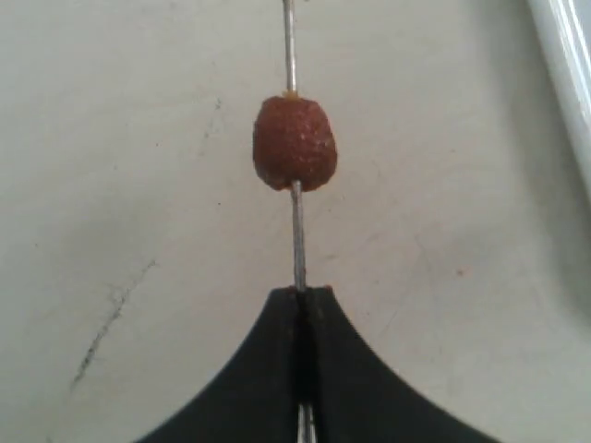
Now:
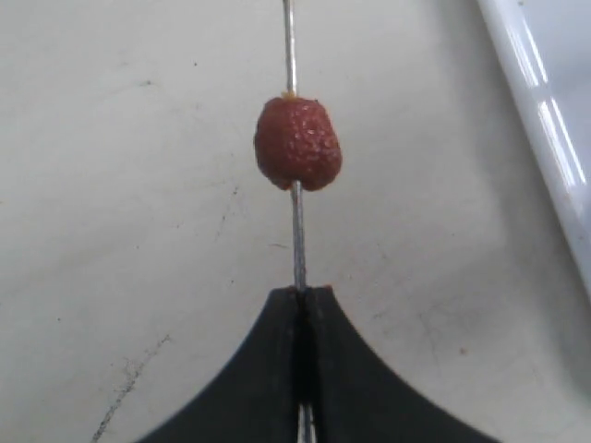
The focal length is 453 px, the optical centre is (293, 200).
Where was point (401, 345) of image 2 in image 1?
[396, 267]
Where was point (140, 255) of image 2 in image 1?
[119, 177]
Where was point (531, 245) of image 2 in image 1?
[537, 161]
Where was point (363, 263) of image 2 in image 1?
[358, 183]
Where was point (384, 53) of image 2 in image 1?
out of view
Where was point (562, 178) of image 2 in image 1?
[574, 87]
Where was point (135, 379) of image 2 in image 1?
[121, 306]
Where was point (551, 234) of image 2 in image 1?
[559, 149]
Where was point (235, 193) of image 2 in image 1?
[218, 109]
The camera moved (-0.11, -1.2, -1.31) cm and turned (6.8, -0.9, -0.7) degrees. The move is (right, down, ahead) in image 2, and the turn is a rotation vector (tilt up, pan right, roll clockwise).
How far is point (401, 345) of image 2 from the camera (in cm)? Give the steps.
In image 1: (396, 267)
Lens distortion: small
With the camera's turn undone = (396, 267) rotated by (-6.8, 0.9, 0.7) degrees = (405, 325)
Parallax in y = 325 - 345 = -20 px
Pixels from centre = 325 - 200 = 125 px
Depth = (focal length * move down - pixels from centre * move ahead) / parallax = (453 * (-1.2) - 125 * (-1.31)) / (-20) = (-543.6 - (-163.75)) / (-20) = -379.85 / (-20) = 19.0 cm
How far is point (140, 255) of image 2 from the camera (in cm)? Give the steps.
In image 1: (119, 177)
Lens distortion: small
With the camera's turn undone = (119, 177) rotated by (-6.8, 0.9, 0.7) degrees = (127, 229)
Parallax in y = 229 - 255 = -26 px
Pixels from centre = 229 - 200 = 29 px
Depth = (focal length * move down - pixels from centre * move ahead) / parallax = (453 * (-1.2) - 29 * (-1.31)) / (-26) = (-543.6 - (-37.99)) / (-26) = -505.61 / (-26) = 19.4 cm
